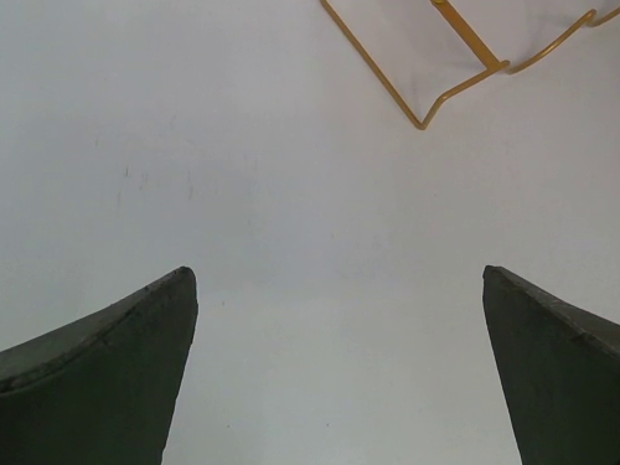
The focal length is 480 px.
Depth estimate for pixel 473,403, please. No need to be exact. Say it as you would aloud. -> Thirty-two centimetres.
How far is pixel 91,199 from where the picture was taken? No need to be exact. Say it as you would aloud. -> Thirty-four centimetres.
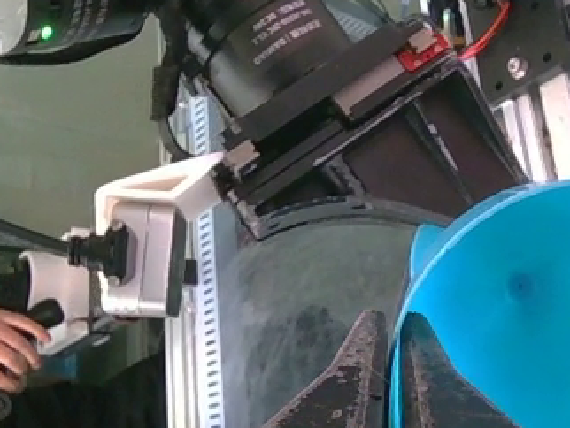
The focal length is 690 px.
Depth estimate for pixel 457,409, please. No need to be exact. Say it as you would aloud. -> Nine centimetres.
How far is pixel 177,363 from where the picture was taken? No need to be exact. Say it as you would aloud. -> Eighty-one centimetres.
